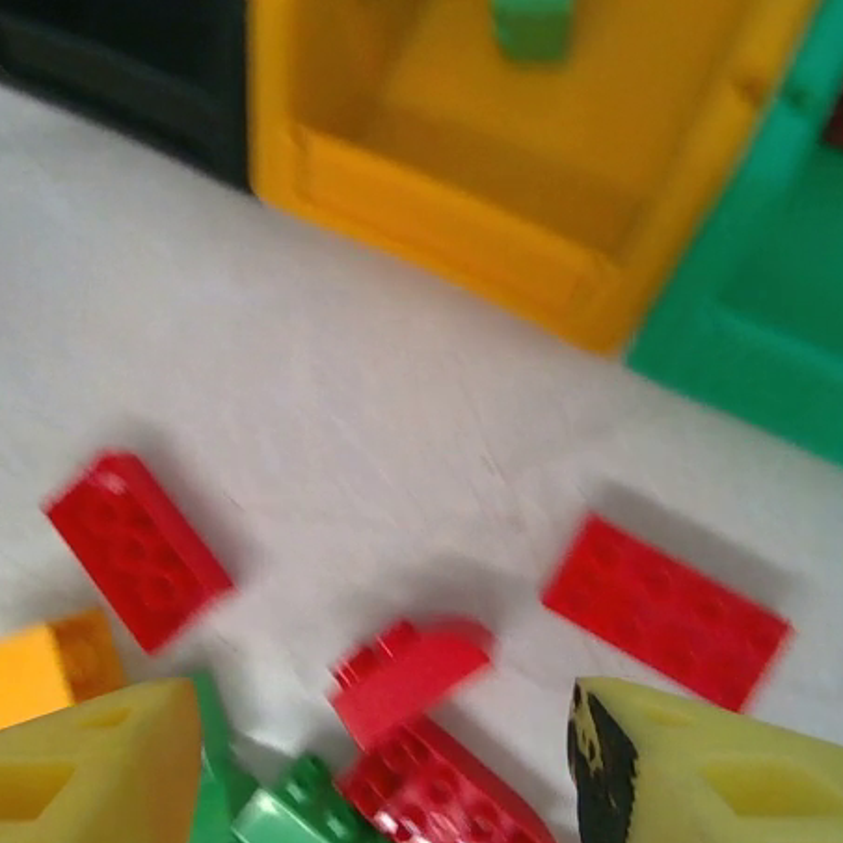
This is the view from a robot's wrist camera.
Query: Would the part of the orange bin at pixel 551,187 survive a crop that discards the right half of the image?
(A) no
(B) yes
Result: A
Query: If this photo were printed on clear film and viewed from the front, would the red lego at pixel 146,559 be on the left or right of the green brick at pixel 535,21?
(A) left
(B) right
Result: A
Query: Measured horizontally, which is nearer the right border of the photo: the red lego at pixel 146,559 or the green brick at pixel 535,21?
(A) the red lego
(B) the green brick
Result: B
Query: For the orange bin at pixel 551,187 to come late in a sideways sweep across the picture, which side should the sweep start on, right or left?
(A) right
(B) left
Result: B
